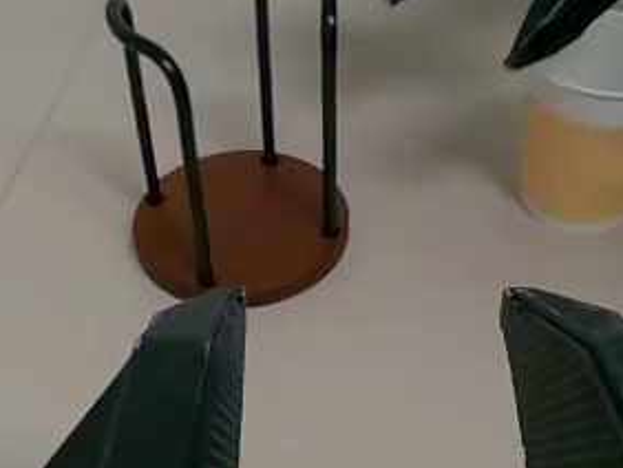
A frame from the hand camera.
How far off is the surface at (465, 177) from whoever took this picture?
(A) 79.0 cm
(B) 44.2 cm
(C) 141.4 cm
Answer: (B)
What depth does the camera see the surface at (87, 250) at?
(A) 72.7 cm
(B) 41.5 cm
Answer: (B)
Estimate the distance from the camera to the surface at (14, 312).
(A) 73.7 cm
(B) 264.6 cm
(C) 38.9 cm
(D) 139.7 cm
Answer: (C)
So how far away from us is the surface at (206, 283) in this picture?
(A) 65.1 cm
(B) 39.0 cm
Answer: (B)
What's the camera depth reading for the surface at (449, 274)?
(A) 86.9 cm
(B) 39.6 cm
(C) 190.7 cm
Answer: (B)
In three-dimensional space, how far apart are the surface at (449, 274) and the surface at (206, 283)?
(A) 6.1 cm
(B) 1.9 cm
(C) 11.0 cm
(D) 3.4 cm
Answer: (C)
